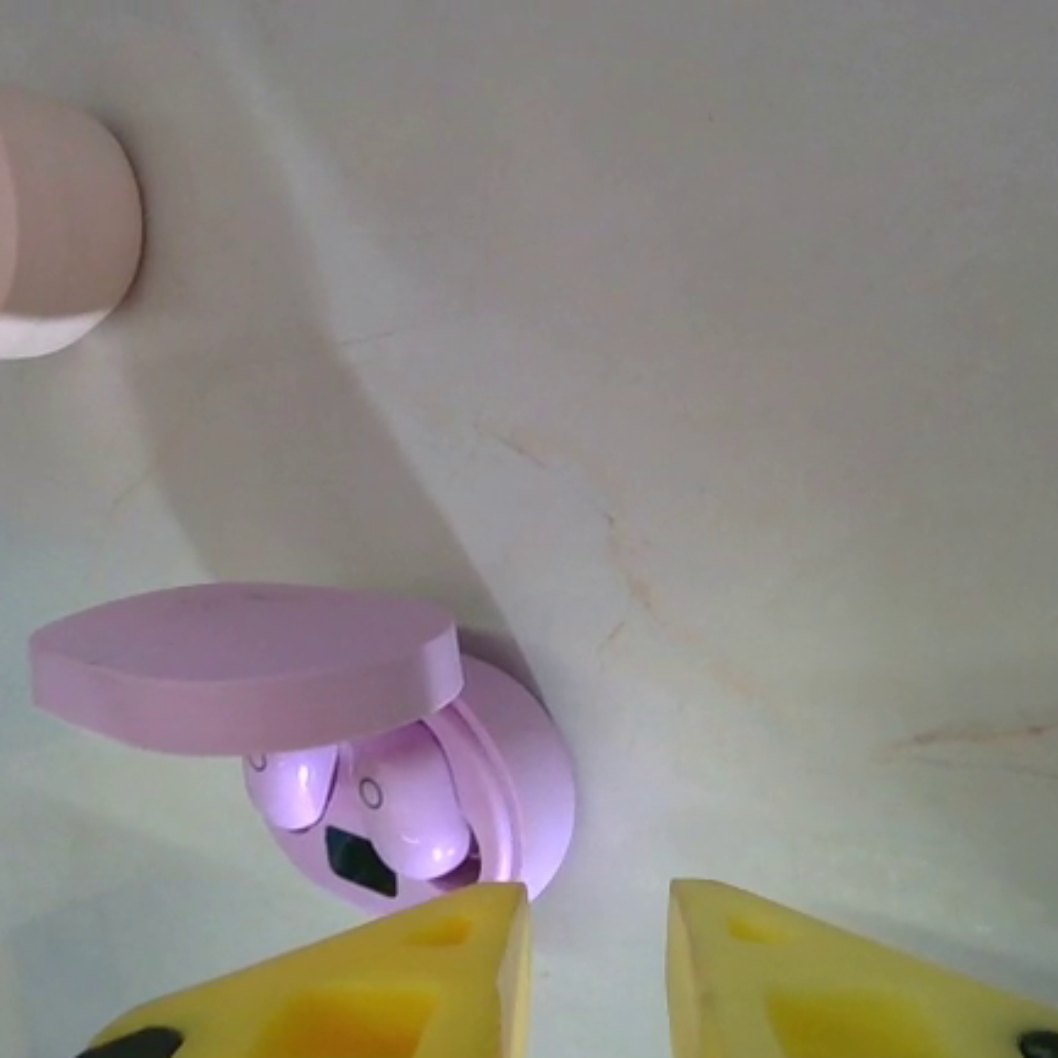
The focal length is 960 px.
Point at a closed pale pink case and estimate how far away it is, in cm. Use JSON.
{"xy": [10, 216], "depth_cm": 15.4}
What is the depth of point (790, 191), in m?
0.100
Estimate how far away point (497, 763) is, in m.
0.119
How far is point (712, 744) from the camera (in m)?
0.119
